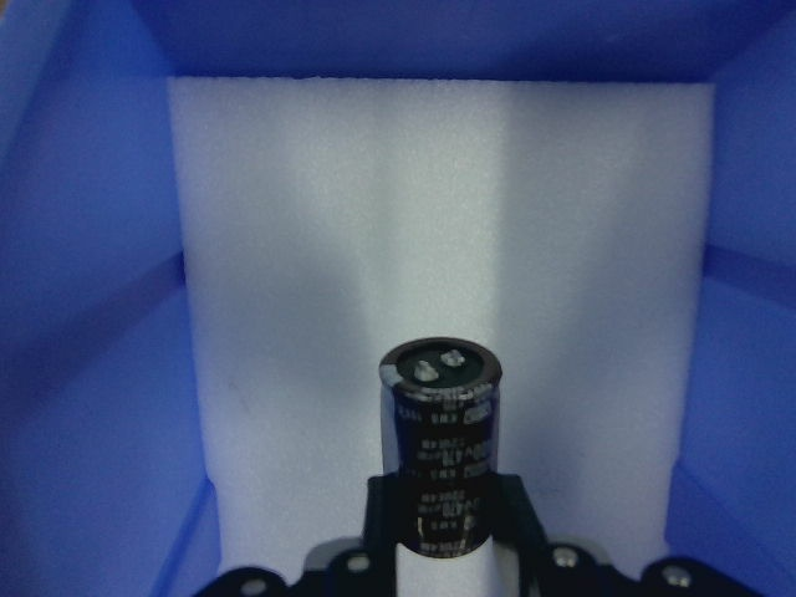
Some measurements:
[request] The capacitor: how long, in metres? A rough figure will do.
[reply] 0.06
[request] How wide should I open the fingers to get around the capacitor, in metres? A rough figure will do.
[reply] 0.03
